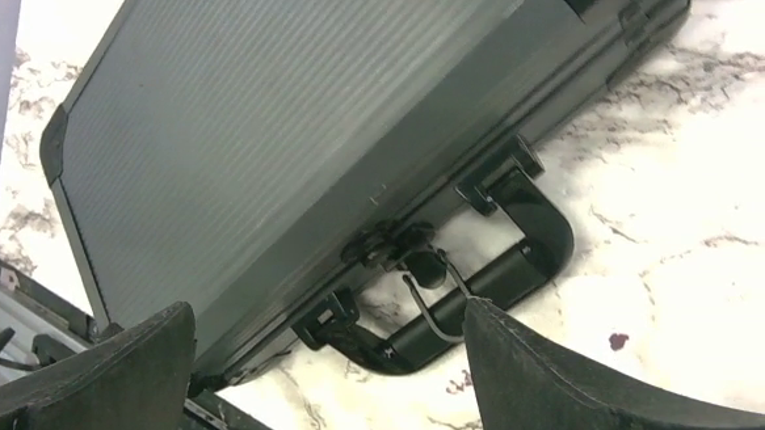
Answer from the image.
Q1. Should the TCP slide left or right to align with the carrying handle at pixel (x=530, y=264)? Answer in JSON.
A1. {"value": "right"}

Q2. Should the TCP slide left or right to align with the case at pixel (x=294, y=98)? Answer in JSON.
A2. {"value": "left"}

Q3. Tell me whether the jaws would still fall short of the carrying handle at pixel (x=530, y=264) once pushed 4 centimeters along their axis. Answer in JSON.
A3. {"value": true}

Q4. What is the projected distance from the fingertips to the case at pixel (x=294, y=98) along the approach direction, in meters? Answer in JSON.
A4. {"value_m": 0.114}

